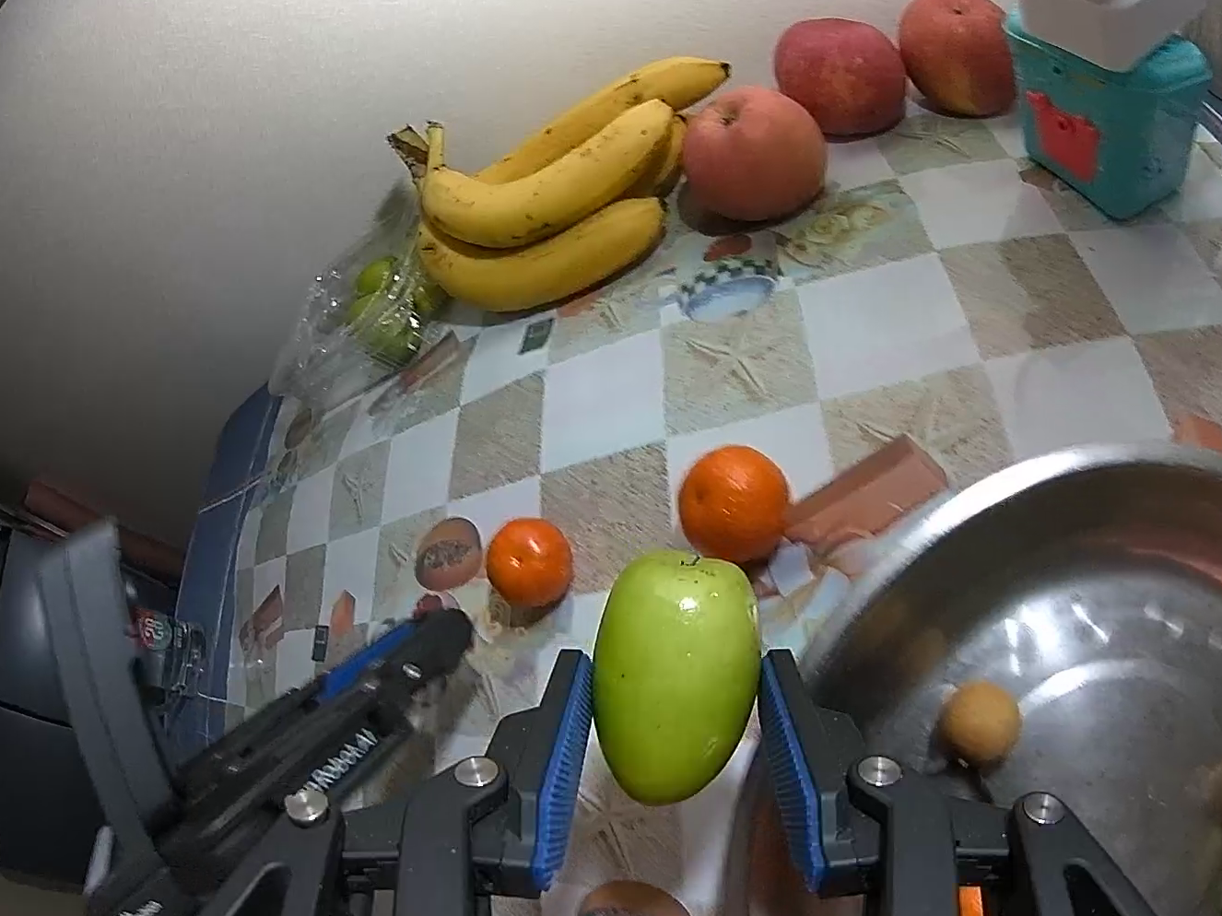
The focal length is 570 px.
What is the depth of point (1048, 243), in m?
0.184
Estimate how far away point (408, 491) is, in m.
0.317
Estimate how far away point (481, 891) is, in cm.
5.9
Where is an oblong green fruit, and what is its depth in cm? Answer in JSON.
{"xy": [677, 676], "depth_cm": 10.6}
